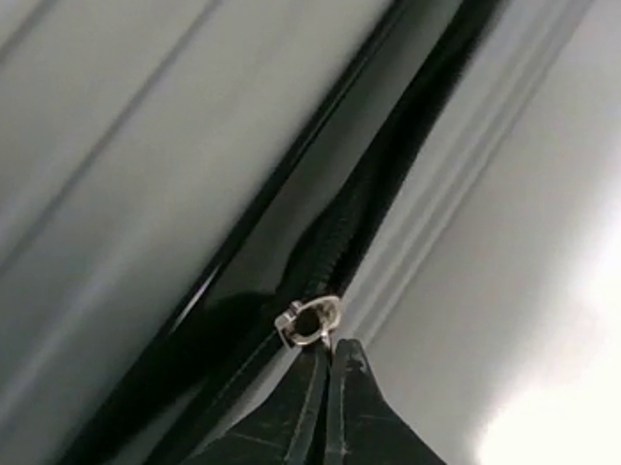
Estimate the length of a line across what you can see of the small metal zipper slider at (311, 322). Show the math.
True span ≈ 1.4 cm
Edge pixels: (275, 322), (339, 322)
Span in the image = 339 − 275 = 64 px
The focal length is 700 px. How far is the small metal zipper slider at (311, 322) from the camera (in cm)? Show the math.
Distance from the camera = focal length × true span ÷ span in the image = 700 × 1.4 ÷ 64 = 15.3 cm
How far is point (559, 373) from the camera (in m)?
0.25
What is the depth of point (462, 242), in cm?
27.4
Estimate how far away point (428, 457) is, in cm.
8.6
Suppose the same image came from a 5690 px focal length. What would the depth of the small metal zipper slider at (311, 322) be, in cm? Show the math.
Distance from the camera = focal length × true span ÷ span in the image = 5690 × 1.4 ÷ 64 = 124.5 cm
